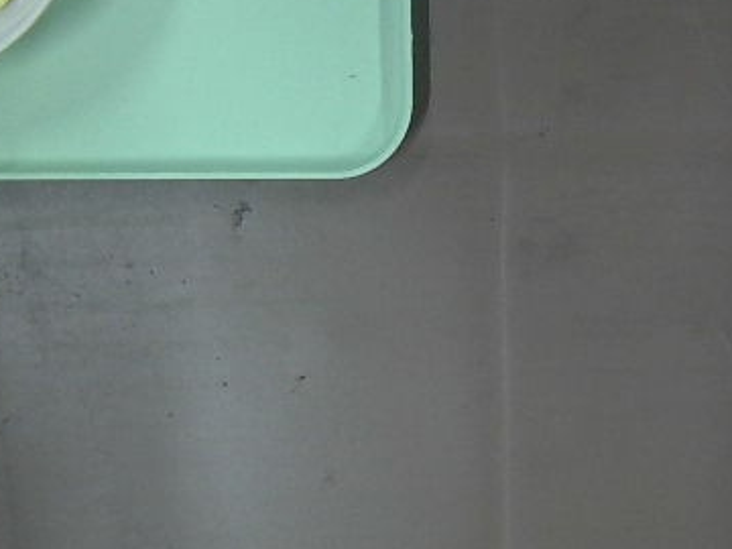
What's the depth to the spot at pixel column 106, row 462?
About 0.474 meters.
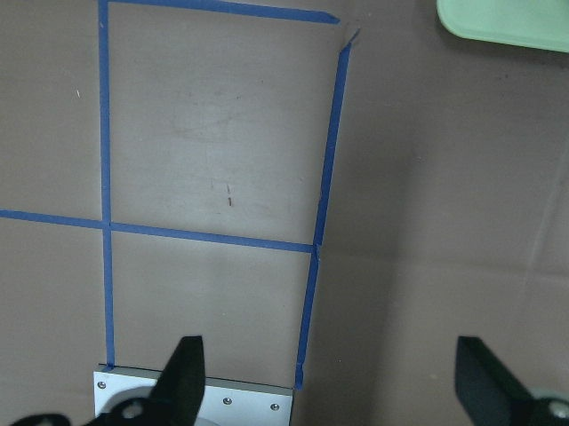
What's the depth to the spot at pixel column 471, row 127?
About 0.420 meters.
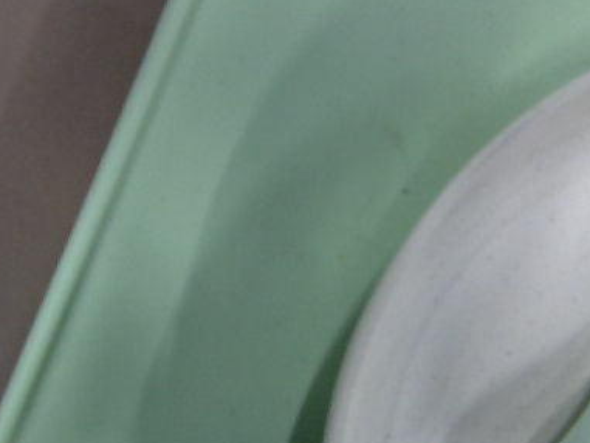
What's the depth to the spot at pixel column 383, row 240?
About 0.159 meters.
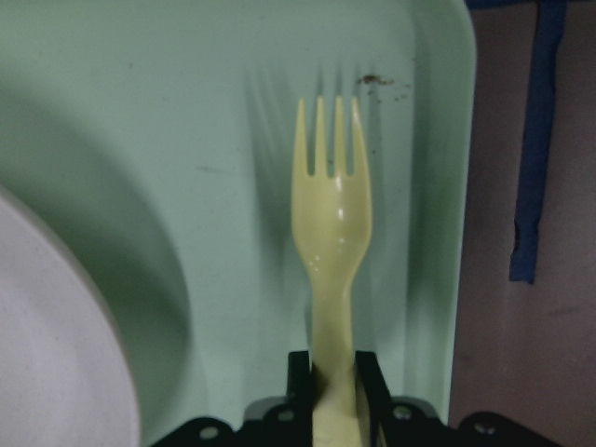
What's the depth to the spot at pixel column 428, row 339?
About 0.171 meters.
